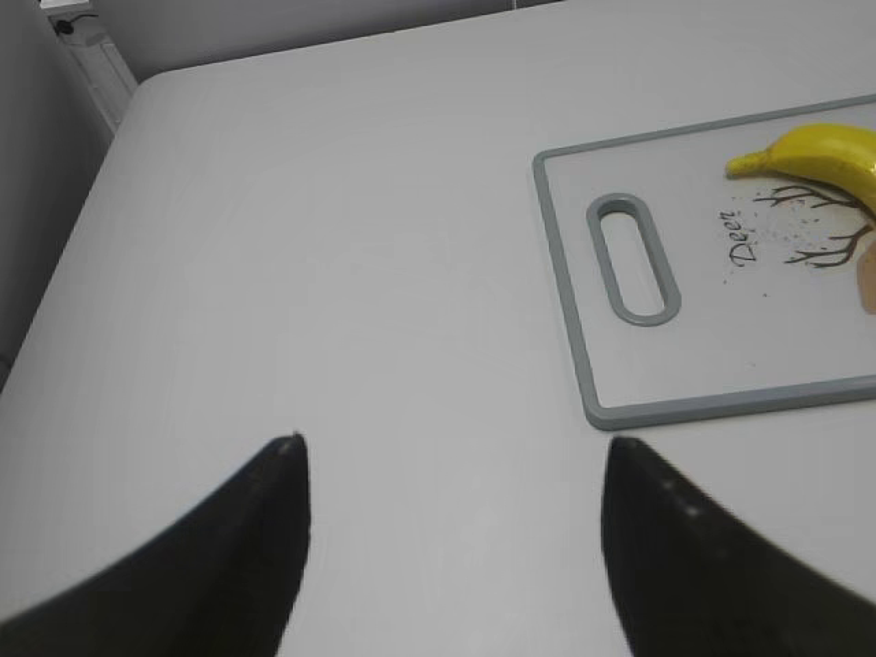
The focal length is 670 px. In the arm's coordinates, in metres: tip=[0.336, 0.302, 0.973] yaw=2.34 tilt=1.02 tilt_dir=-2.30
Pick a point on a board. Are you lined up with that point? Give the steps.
Board: pixel (685, 344)
Where the gripper would land, going straight down: below the image
Error right in the image ≈ 0.108 m
Error up in the image ≈ 0.168 m
Image right, in the arm's axes = (cos(yaw), sin(yaw)) = (cos(2.34), sin(2.34)) = (-0.696, 0.718)
Image up, in the arm's axes = (-sin(yaw), cos(yaw)) = (-0.718, -0.696)
Move = error right × image right + error up × image up = 0.108 × (-0.696, 0.718) + 0.168 × (-0.718, -0.696) = (-0.196, -0.039) m
New position = tip + move = (0.336, 0.302) + (-0.196, -0.039) = (0.140, 0.263) m
Distance to move = √((-0.196)² + (-0.039)²) = 0.200 m
Lined up (within 0.02 m)? 0.200 ≥ 0.02, so no
